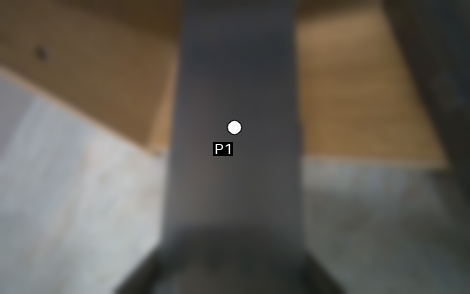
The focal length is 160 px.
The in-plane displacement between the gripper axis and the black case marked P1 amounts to 0.2 centimeters to the left and 6.0 centimeters up.
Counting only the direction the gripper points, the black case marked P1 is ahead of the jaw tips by 2.3 centimeters.
